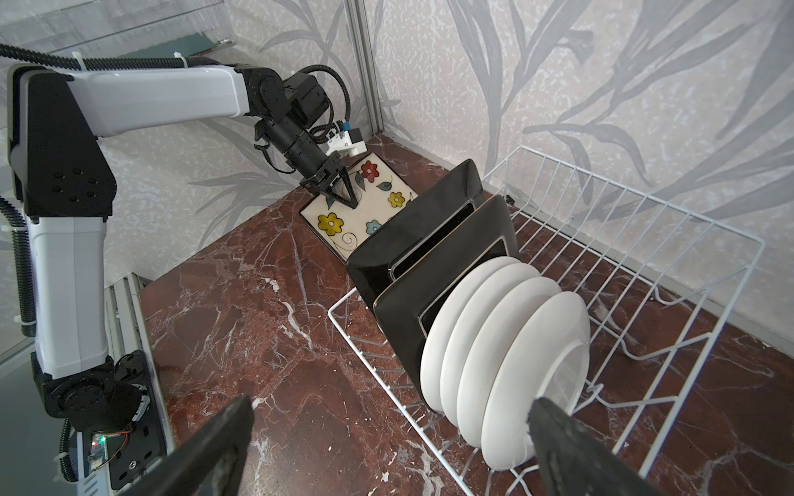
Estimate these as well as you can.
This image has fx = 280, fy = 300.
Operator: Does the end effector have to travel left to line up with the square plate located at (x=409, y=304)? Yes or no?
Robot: No.
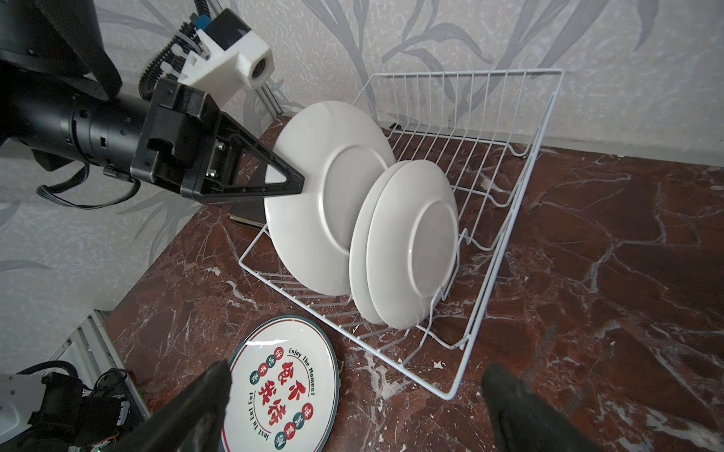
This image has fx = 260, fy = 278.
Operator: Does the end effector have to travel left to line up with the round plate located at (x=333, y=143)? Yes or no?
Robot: Yes.
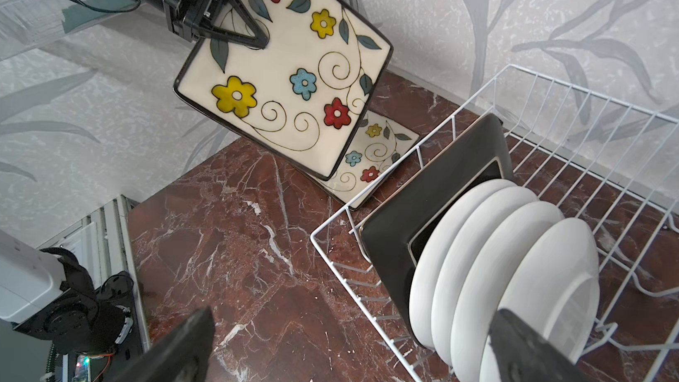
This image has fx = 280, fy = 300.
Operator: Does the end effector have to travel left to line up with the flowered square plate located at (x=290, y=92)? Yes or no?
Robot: Yes.
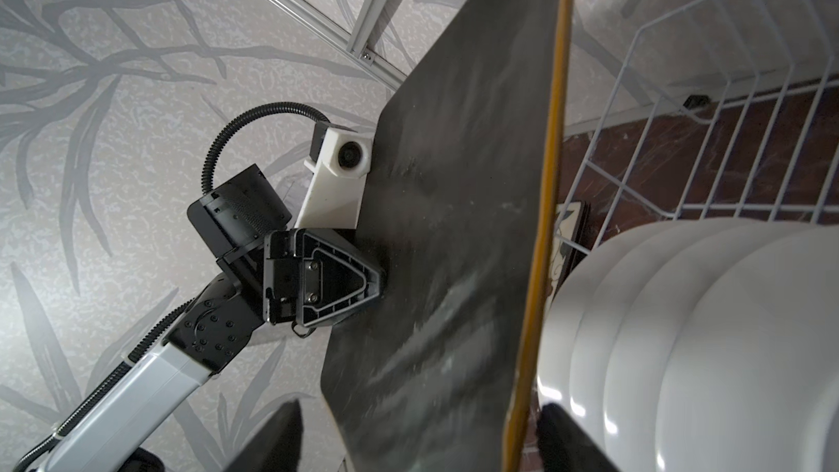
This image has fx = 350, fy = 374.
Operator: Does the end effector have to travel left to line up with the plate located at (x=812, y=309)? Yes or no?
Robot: No.
